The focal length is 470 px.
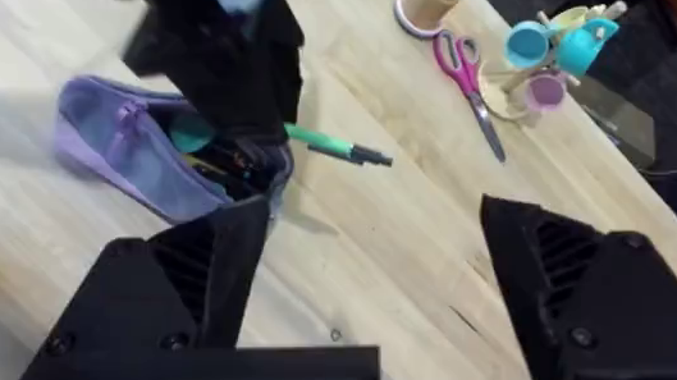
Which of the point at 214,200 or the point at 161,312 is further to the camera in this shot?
the point at 214,200

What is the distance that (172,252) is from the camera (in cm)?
13.9

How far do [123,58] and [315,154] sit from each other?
0.32 meters

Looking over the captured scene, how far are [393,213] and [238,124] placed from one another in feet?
1.05

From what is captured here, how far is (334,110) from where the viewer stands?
1.886ft

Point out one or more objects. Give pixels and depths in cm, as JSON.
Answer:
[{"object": "small wooden cup", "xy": [429, 1], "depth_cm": 59.9}, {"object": "mug rack", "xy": [545, 64], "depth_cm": 59.7}]

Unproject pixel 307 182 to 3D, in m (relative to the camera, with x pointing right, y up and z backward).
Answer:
(-0.035, 0.009, -0.540)

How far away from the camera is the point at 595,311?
0.11 meters

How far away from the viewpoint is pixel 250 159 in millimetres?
487

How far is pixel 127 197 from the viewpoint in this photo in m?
0.47

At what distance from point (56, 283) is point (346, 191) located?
0.29 m

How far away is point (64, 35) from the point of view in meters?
0.49

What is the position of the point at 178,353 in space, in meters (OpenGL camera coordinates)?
(-0.033, -0.034, -0.100)

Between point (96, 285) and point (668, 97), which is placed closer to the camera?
point (96, 285)

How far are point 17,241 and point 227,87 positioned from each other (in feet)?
0.98

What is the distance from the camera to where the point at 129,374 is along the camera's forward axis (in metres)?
0.10

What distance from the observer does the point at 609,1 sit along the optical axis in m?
1.36

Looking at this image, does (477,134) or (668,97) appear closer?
(477,134)
